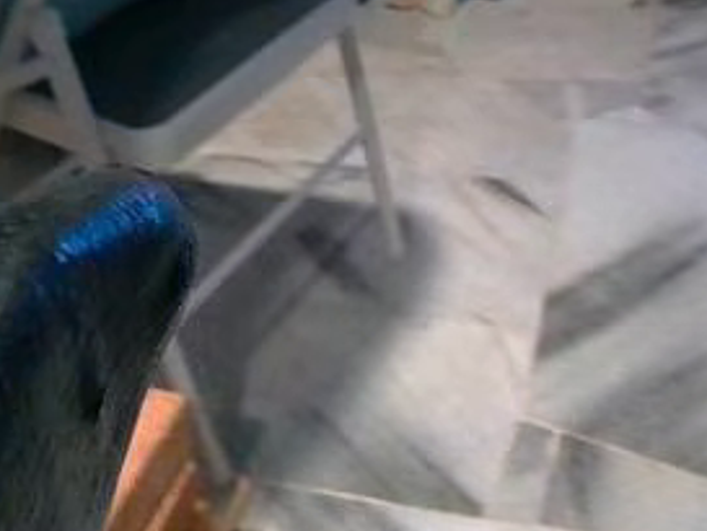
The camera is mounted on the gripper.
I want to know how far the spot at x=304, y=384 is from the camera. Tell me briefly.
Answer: The spot at x=304, y=384 appears at a camera distance of 118.6 cm.
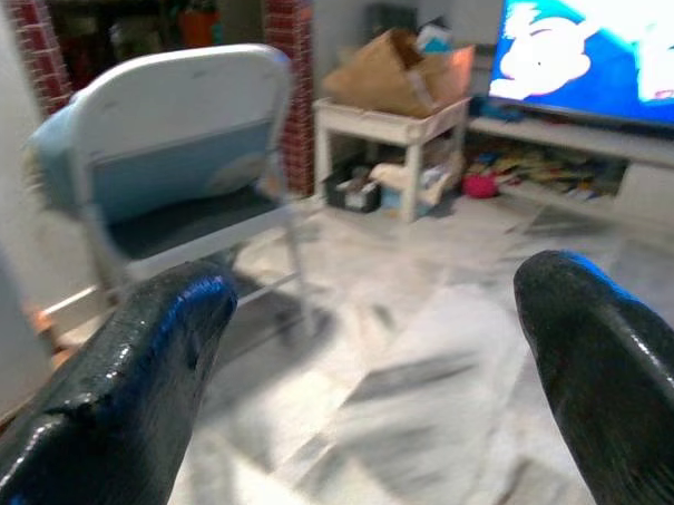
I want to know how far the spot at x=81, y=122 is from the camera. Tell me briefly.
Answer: The spot at x=81, y=122 appears at a camera distance of 68.5 cm.
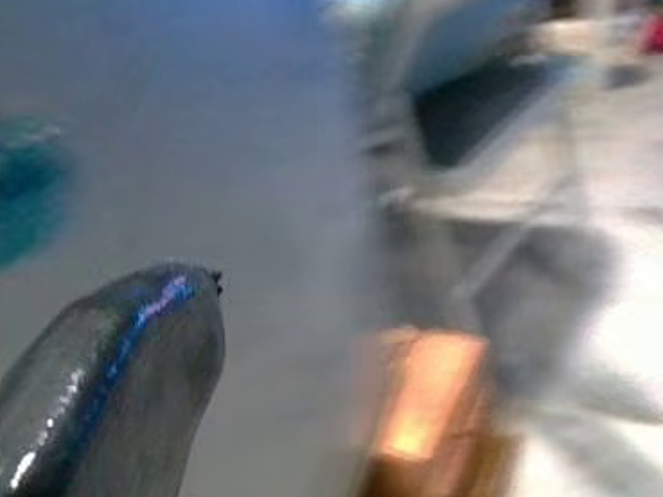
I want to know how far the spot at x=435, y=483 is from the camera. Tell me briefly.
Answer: The spot at x=435, y=483 appears at a camera distance of 84.5 cm.
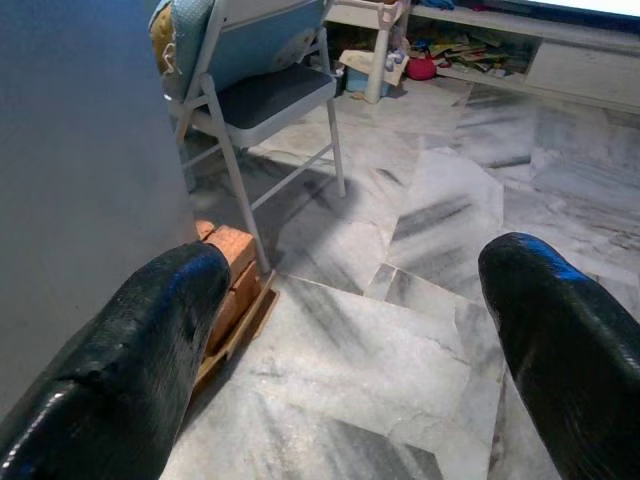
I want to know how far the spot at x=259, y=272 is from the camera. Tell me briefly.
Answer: The spot at x=259, y=272 appears at a camera distance of 104.8 cm.
